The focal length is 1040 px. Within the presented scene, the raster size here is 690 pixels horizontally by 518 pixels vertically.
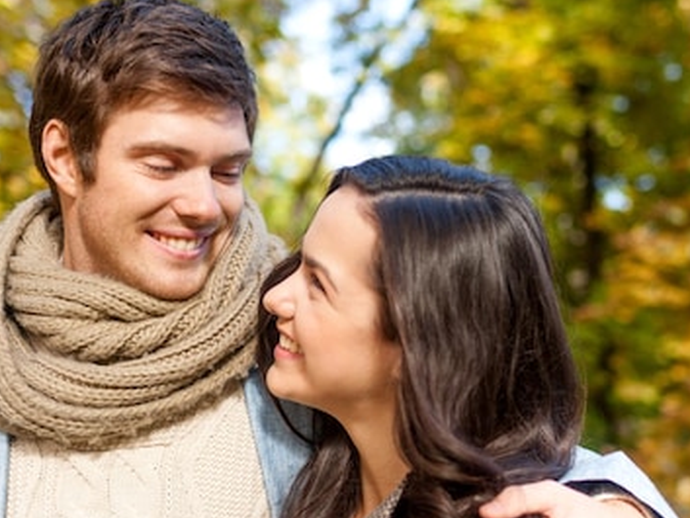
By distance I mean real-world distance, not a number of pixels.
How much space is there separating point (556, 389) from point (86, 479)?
86cm

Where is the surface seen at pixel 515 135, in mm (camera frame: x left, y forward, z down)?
(-1783, 10898, -1289)

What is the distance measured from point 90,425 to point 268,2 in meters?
7.71

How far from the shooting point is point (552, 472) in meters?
1.56

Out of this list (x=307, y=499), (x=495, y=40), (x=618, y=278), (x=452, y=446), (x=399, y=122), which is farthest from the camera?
(x=399, y=122)

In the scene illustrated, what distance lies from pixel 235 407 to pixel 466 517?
2.00 feet

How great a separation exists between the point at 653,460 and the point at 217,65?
683 cm

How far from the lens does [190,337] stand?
188 centimetres

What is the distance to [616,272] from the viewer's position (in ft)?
30.1

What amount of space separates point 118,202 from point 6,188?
6.67 metres

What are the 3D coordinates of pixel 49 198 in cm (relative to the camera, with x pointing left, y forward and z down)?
(62, 223, -13)

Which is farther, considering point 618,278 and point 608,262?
point 608,262

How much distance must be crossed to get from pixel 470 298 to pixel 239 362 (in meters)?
0.53

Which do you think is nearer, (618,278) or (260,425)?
(260,425)

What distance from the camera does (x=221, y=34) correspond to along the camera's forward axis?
6.68 feet

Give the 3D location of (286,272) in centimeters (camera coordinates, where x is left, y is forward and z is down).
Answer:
(11, 191, 3)

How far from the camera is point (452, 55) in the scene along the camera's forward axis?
11.4m

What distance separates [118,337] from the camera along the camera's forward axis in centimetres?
187

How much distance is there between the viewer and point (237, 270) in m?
1.98

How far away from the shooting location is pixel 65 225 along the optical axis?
215 centimetres

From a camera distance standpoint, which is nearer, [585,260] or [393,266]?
[393,266]

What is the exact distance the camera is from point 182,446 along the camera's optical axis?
6.30 feet

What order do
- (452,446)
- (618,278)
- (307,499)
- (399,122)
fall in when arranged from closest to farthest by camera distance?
(452,446) → (307,499) → (618,278) → (399,122)
